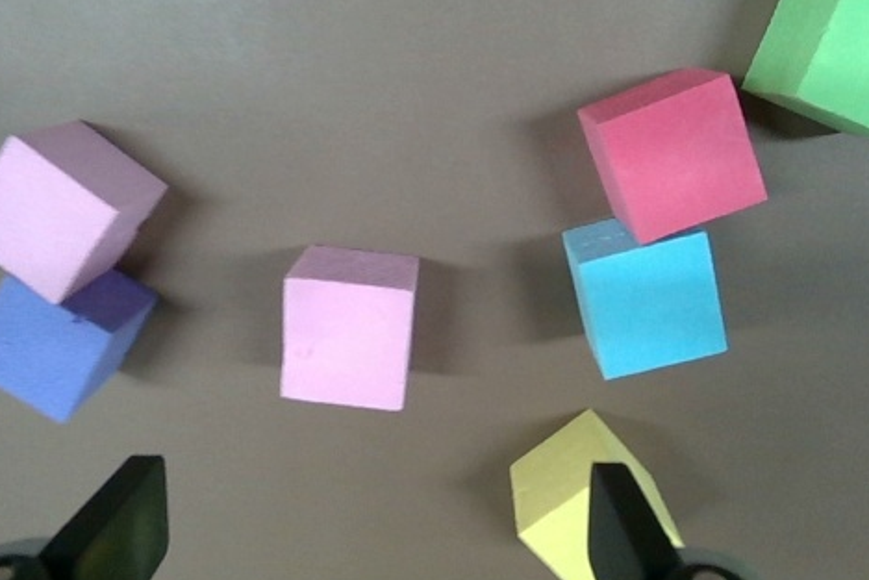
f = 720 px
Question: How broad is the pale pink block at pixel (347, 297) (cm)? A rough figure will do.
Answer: 6 cm.

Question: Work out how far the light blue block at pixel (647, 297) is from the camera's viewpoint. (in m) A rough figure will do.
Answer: 0.33 m.

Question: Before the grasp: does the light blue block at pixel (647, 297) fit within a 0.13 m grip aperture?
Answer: Yes.

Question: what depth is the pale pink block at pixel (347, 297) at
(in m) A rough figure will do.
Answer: 0.34 m.

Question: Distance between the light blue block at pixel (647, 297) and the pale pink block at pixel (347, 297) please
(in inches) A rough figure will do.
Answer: 6 in.

